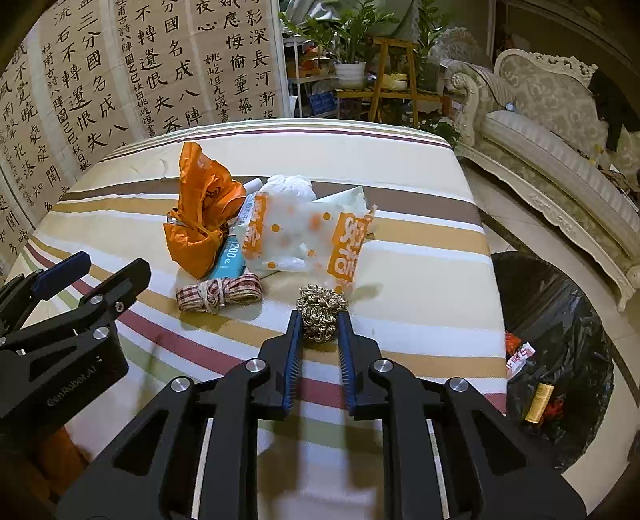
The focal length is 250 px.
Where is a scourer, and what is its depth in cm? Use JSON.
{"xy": [321, 308], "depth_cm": 12.4}
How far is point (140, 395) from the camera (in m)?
0.100
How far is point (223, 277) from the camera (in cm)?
14.9
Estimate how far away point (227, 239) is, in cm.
16.4
